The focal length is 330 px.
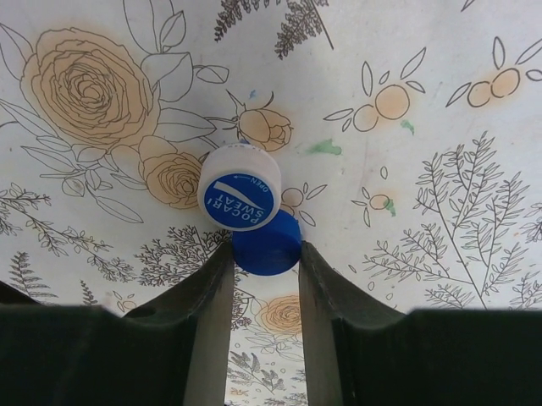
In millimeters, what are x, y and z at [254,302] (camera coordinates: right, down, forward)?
(-9, 52, 180)

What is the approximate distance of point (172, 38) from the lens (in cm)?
9.7

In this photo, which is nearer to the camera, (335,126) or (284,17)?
(284,17)

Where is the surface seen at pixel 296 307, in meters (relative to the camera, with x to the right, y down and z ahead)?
(0.014, 0.056, 0.185)

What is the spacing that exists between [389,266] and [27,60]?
165 mm

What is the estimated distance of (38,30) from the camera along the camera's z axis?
9.4 cm

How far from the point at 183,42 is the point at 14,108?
62 millimetres

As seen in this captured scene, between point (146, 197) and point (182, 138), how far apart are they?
0.106ft

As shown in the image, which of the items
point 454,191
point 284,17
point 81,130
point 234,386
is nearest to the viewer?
point 284,17

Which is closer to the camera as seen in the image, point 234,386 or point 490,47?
point 490,47

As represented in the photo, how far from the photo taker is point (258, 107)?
0.363 ft

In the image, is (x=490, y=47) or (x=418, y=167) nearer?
(x=490, y=47)

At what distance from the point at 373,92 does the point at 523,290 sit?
0.503 ft

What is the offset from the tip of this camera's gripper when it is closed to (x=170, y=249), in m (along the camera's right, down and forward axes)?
(-0.045, 0.000, 0.003)

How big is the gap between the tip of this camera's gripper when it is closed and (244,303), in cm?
4.8

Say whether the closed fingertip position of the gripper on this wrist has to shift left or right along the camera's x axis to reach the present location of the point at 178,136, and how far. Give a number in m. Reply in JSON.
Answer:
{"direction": "left", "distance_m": 0.031}

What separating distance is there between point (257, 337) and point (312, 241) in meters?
0.087

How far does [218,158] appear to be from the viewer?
0.114 m

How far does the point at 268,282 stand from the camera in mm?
170

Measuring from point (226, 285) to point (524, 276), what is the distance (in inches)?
6.54

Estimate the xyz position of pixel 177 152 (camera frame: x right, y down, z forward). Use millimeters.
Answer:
(-34, -20, 121)

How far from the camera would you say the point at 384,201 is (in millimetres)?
138

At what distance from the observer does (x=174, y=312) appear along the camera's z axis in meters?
0.073

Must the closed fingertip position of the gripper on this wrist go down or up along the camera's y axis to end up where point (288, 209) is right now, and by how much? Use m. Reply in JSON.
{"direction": "up", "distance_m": 0.018}

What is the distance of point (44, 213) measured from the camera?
0.449 ft

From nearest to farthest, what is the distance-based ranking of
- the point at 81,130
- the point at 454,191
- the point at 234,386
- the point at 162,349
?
the point at 162,349, the point at 81,130, the point at 454,191, the point at 234,386

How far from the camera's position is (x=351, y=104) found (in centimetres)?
11.1
